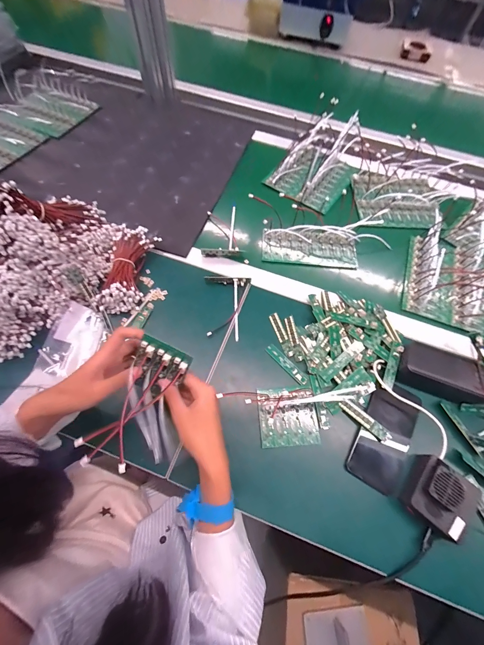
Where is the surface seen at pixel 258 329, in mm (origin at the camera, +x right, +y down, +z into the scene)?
(29, 12, 478)

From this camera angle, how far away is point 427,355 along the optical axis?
428 millimetres

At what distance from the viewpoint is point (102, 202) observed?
0.585m

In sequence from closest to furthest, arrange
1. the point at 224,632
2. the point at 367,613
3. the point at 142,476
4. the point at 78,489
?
the point at 224,632
the point at 78,489
the point at 142,476
the point at 367,613

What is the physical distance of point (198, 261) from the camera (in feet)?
1.788

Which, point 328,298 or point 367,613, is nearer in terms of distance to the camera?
point 328,298

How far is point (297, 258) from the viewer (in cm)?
55.8

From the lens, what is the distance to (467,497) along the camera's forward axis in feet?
1.136

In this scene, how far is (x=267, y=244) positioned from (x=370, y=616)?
0.841 meters

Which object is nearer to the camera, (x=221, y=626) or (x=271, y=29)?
(x=221, y=626)

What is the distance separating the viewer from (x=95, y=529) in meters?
0.396

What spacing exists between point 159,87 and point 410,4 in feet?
3.418

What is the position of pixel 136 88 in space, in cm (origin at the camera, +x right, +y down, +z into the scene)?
(-33.4, -74.3, 84.8)

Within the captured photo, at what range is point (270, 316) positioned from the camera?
485 mm

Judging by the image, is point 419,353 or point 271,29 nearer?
point 419,353

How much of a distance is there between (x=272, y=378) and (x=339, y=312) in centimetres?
16.4

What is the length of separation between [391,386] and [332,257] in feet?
0.901

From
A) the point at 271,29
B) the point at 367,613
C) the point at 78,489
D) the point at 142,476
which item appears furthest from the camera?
the point at 271,29

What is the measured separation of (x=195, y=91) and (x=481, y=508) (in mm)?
1130

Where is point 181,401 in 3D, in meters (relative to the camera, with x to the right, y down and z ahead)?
(-0.075, 0.097, 0.329)

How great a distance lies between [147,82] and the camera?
815 mm

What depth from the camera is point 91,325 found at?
0.457m

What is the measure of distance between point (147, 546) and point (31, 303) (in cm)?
40.7
